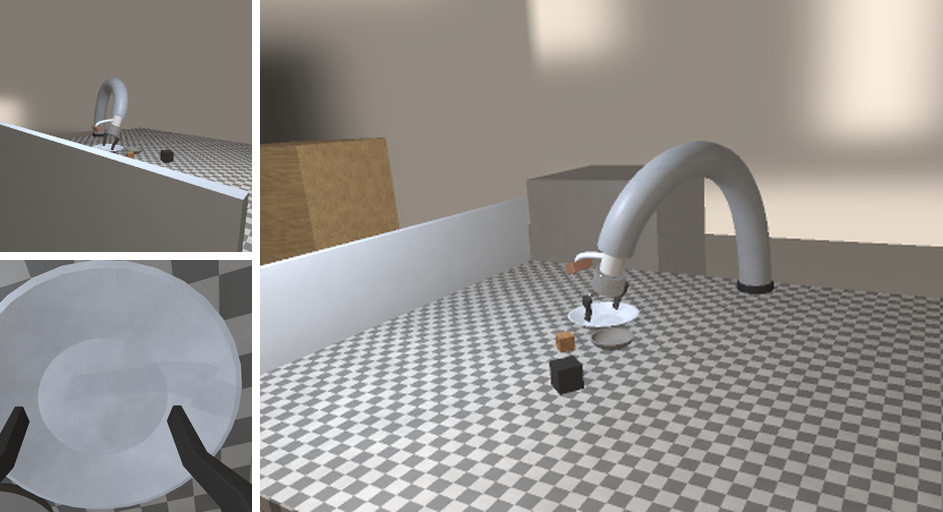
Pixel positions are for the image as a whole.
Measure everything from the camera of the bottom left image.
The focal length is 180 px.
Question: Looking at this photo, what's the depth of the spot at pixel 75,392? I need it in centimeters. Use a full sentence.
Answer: The spot at pixel 75,392 has a depth from the camera of 11.4 cm.

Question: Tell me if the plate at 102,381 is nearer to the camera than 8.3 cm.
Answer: No.

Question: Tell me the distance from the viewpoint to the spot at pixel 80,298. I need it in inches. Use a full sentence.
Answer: The z-distance from the camera to the spot at pixel 80,298 is 3.3 in.

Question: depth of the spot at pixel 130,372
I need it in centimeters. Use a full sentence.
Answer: Relative to the camera, the spot at pixel 130,372 sits at a depth of 11.6 cm.

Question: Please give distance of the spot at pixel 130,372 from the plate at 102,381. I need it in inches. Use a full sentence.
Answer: Going straight from the spot at pixel 130,372 to the plate at 102,381 covers 0.8 in.

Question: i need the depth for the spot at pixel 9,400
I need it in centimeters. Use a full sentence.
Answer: In camera coordinates, the spot at pixel 9,400 has a depth of 10.0 cm.

